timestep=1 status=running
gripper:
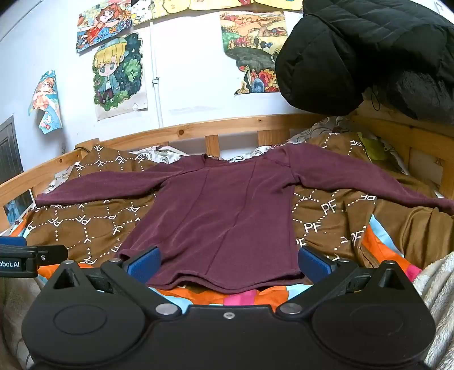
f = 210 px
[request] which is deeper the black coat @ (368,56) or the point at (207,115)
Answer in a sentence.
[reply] Seen from the camera, of the black coat @ (368,56) and the point at (207,115) the further one is the point at (207,115).
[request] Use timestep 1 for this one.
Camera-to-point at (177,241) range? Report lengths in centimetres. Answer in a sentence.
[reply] The camera is separated from the point at (177,241) by 38.9 cm.
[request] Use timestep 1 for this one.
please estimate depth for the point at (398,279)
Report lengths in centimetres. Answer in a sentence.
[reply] Along the camera's viewing axis, the point at (398,279) is 6.2 cm out.
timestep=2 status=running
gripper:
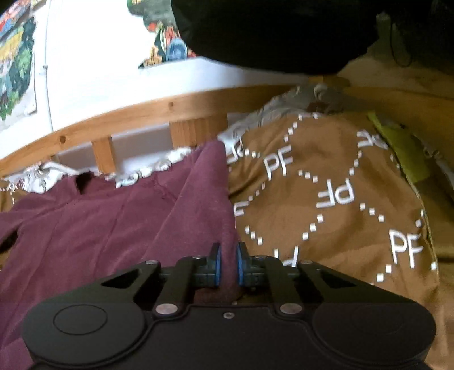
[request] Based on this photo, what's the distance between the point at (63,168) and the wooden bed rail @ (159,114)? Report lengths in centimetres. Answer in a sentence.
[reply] The point at (63,168) and the wooden bed rail @ (159,114) sit about 28.6 cm from each other.
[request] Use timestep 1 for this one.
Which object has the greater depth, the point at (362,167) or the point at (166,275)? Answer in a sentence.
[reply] Comparing the point at (362,167) with the point at (166,275), the object at greater depth is the point at (362,167).
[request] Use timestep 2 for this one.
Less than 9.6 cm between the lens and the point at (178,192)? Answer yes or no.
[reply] No
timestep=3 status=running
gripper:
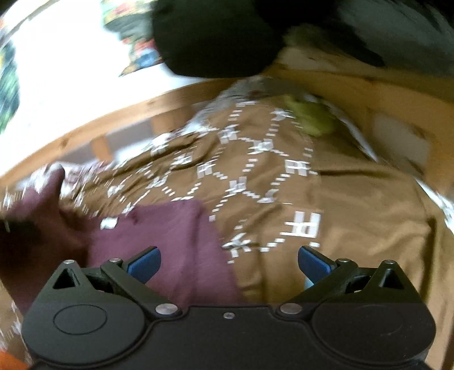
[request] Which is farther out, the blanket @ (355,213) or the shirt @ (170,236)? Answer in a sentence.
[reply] Given the blanket @ (355,213) and the shirt @ (170,236), the farther one from the lens is the shirt.
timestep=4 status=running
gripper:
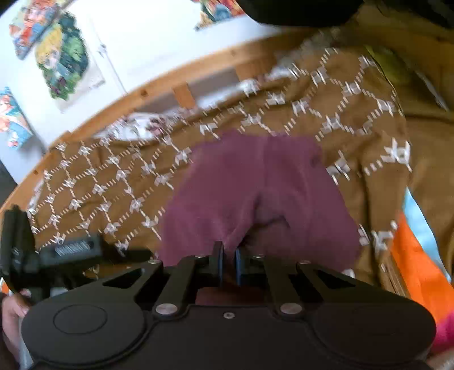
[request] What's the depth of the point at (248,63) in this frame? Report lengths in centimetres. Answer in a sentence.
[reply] The distance between the lens and the point at (248,63) is 50.1 cm.
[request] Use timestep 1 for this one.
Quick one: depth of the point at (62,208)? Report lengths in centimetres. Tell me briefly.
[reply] The point at (62,208) is at a depth of 41.0 cm.
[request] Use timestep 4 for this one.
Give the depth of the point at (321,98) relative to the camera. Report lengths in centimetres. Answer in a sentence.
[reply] The range from the camera to the point at (321,98) is 31.3 cm.
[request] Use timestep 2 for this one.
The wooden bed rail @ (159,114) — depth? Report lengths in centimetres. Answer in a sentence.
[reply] The wooden bed rail @ (159,114) appears at a camera distance of 39.0 cm.
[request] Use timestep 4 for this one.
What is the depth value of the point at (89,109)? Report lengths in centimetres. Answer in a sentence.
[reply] From the lens, the point at (89,109) is about 61.2 cm away.
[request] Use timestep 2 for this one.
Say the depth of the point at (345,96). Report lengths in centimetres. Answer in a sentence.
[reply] The distance between the lens and the point at (345,96) is 26.7 cm.
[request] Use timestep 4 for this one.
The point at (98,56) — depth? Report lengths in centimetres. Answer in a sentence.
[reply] The image puts the point at (98,56) at a depth of 49.2 cm.
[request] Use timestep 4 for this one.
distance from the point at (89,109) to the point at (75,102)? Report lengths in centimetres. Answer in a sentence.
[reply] The real-world distance between the point at (89,109) and the point at (75,102) is approximately 7.5 cm.
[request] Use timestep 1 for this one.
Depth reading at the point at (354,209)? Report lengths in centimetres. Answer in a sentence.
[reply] From the lens, the point at (354,209) is about 32.9 cm away.
